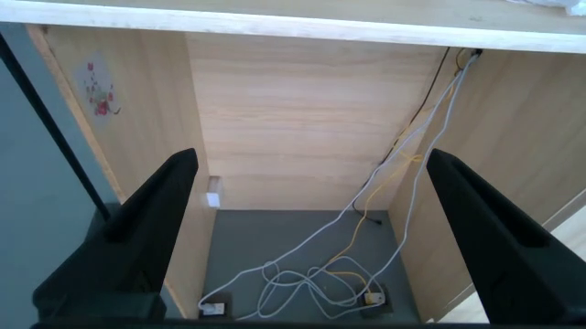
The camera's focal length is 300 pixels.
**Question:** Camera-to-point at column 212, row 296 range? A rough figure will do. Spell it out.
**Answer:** one hundred five centimetres

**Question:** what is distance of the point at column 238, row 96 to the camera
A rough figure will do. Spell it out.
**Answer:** eighty-nine centimetres

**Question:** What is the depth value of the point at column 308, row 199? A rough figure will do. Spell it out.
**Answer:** one hundred twenty-five centimetres

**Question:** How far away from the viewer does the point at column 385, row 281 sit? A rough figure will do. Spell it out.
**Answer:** one hundred thirteen centimetres

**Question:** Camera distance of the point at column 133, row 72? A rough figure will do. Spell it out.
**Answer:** forty-eight centimetres

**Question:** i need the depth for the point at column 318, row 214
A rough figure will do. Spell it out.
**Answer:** one hundred twenty-eight centimetres

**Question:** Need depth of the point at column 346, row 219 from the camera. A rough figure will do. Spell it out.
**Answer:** one hundred twenty-seven centimetres

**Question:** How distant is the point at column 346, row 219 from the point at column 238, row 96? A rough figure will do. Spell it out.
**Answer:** sixty-eight centimetres

